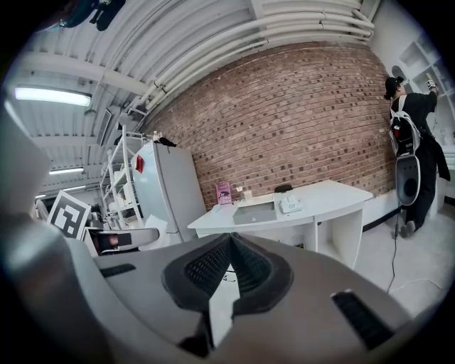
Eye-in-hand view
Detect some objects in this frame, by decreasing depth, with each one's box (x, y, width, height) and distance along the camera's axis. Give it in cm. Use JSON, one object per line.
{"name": "pink book", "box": [216, 182, 16, 23], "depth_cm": 121.4}
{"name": "white refrigerator", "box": [131, 142, 75, 102], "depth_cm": 87.3}

